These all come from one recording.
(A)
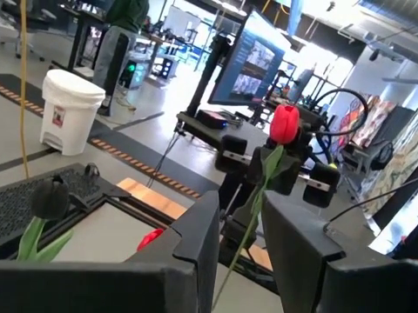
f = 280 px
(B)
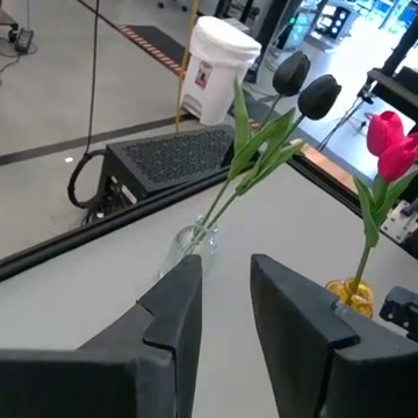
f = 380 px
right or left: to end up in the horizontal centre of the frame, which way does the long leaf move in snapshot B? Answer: Left.
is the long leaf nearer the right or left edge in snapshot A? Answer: Left.
